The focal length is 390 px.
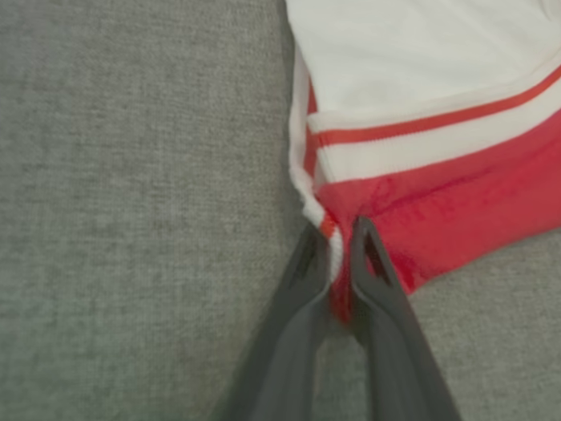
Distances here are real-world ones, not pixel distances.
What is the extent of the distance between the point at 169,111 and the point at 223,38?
3.2cm

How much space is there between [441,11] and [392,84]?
47mm

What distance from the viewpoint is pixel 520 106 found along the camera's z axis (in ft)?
0.411

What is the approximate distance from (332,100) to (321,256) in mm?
49

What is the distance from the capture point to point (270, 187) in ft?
0.333

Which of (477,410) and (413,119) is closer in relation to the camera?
(477,410)

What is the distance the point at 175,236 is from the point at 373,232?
1.80 inches

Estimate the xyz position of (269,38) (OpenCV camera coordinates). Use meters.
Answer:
(-0.003, -0.054, 0.124)

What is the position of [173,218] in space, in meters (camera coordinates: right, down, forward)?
(-0.024, 0.002, 0.093)

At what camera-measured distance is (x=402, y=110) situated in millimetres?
114

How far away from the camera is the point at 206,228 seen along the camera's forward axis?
9.4 centimetres

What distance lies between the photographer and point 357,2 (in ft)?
0.439

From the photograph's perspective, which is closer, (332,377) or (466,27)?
(332,377)

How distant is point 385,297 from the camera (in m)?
0.075

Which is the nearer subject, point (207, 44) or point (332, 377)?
point (332, 377)

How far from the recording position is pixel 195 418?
0.079m

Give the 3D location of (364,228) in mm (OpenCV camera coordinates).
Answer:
(20, 4, 94)

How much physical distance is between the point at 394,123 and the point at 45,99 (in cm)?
9.0

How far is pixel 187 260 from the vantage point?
9.0 cm

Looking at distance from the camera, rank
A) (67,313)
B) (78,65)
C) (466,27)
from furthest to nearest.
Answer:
1. (466,27)
2. (78,65)
3. (67,313)

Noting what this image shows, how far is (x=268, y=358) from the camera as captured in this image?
0.065m

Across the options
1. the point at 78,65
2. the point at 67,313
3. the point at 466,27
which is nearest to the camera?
the point at 67,313

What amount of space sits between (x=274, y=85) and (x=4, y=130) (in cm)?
6.7
